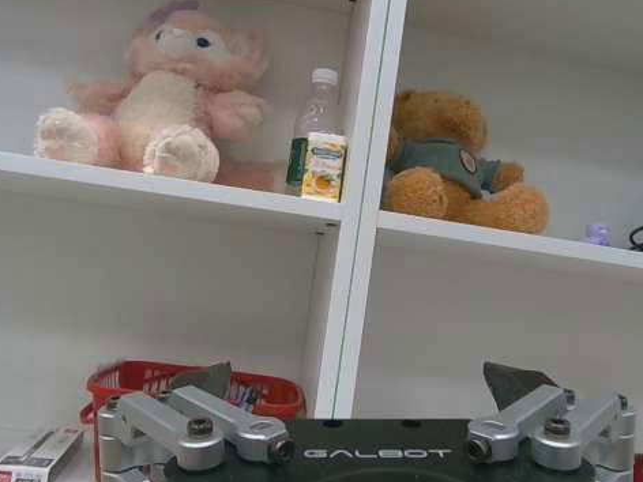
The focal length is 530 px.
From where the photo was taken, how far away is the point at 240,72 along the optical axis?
0.695m

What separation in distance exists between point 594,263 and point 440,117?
0.265 meters

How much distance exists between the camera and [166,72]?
662mm

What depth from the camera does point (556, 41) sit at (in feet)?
2.582

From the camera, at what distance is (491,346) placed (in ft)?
2.617

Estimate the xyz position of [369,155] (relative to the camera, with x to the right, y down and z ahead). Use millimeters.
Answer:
(51, -89, 558)

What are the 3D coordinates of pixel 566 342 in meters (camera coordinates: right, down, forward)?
(0.378, 0.157, 0.809)

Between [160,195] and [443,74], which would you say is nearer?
[160,195]

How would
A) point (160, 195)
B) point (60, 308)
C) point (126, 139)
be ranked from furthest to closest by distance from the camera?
point (60, 308) > point (126, 139) > point (160, 195)

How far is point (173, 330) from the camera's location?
2.476 ft

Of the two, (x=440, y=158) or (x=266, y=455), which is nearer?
(x=266, y=455)

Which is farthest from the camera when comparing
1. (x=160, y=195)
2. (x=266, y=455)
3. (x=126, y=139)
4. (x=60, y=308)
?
(x=60, y=308)

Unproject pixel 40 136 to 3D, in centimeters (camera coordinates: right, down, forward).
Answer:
(-29.5, -10.9, 56.6)

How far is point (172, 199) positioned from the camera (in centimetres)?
56.3

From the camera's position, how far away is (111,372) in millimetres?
675

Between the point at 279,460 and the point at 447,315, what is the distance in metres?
0.709

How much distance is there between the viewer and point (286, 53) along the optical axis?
794 millimetres

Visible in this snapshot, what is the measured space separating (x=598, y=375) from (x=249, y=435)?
0.845m

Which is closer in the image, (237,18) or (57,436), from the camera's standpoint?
(57,436)

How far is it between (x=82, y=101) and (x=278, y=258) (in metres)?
0.324

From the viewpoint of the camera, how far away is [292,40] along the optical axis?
796mm

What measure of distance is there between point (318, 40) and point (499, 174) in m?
0.333

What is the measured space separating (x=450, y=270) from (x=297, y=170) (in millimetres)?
300
